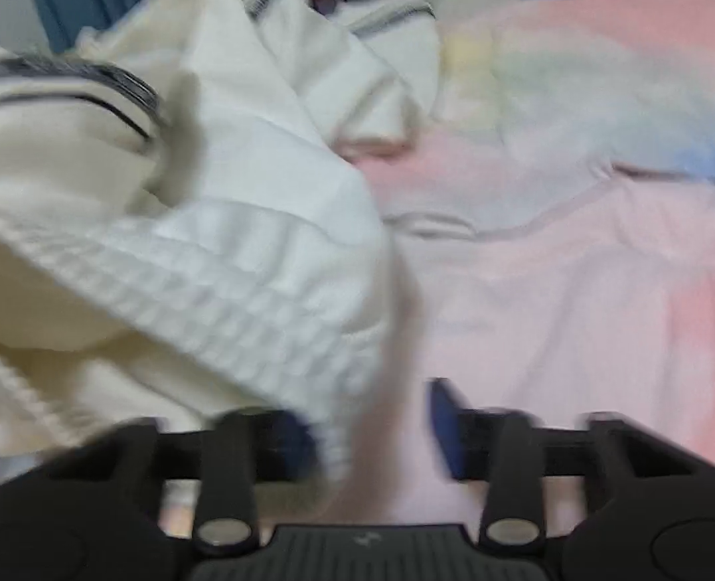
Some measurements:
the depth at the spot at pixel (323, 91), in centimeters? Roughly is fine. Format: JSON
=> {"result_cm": 37}
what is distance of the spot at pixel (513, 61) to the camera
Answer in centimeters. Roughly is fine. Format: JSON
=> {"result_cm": 43}
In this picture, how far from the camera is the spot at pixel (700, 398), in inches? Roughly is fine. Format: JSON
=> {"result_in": 6}
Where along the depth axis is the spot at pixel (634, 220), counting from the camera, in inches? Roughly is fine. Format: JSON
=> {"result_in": 9}
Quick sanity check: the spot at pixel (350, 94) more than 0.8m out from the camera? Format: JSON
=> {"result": false}
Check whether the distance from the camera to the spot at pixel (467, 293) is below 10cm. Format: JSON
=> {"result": false}
